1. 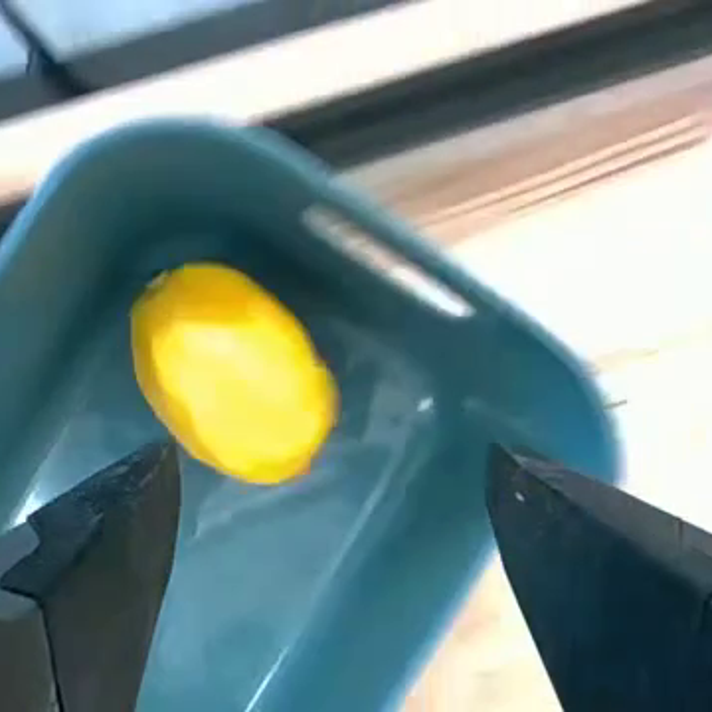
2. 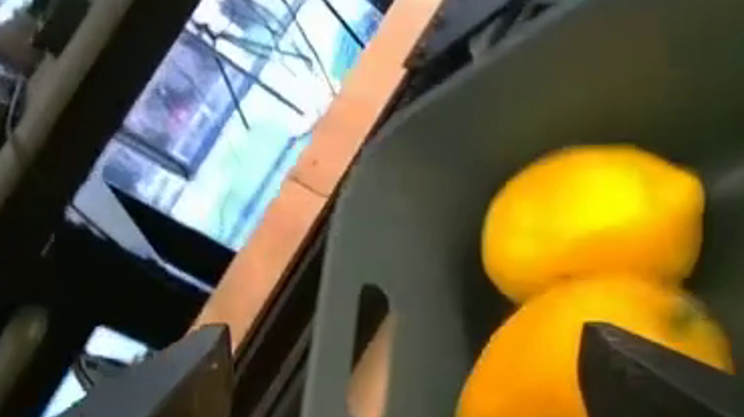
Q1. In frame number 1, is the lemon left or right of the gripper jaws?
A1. Left

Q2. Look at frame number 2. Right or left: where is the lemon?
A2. Right

